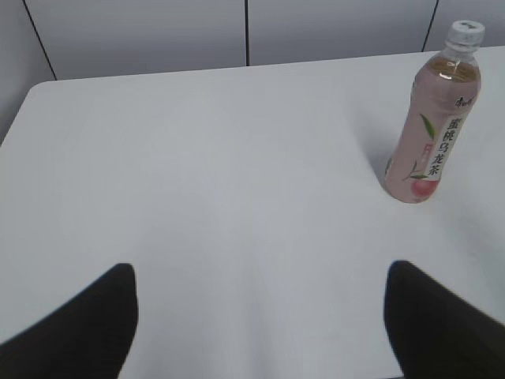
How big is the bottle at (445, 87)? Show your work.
Actual size ≈ 20.0 cm
Opposite edges: (404, 201), (470, 20)
Size in pixels = √((470 − 404)² + (201 − 20)²) = 193 px
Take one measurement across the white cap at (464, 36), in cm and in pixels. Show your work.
Actual size ≈ 2.6 cm
Opposite edges: (462, 50), (468, 21)
Size in pixels = √((468 − 462)² + (50 − 21)²) = 30 px
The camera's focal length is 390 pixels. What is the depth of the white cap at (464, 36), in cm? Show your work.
Depth = focal length × actual size / size in pixels = 390 × 2.6 / 30 = 33.8 cm
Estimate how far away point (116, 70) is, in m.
0.77
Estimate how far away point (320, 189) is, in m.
0.47
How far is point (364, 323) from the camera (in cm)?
34.8
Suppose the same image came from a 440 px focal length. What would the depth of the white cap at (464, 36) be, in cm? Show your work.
Depth = focal length × actual size / size in pixels = 440 × 2.6 / 30 = 38.1 cm
